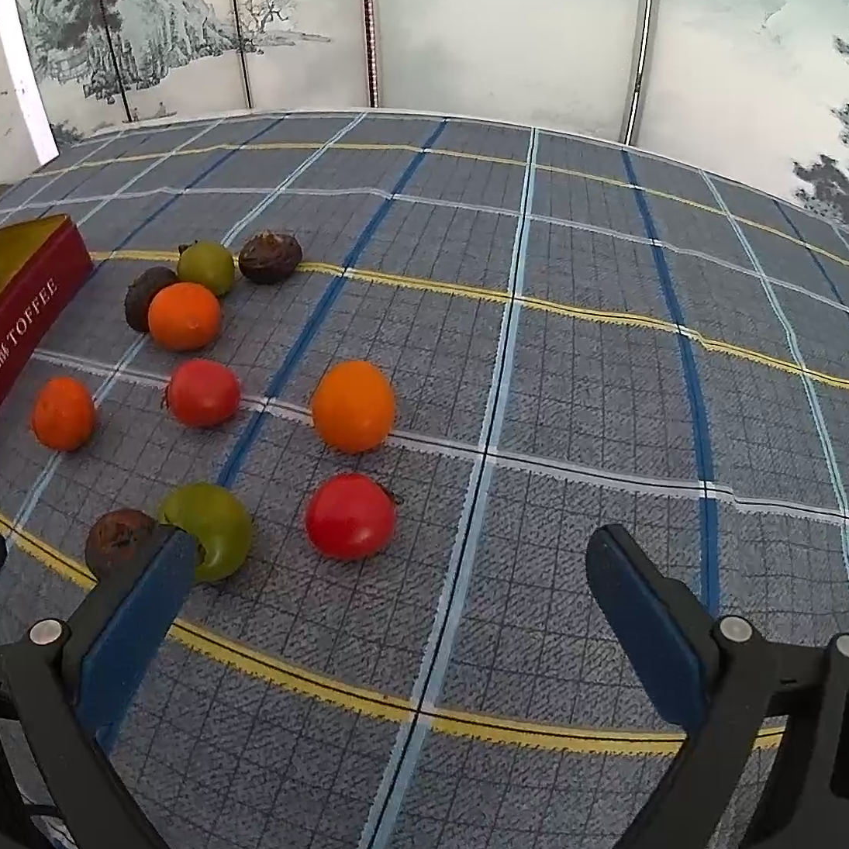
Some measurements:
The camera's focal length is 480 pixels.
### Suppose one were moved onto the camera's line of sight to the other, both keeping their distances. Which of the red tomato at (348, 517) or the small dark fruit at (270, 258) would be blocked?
The small dark fruit.

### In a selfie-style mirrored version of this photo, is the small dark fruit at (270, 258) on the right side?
Yes.

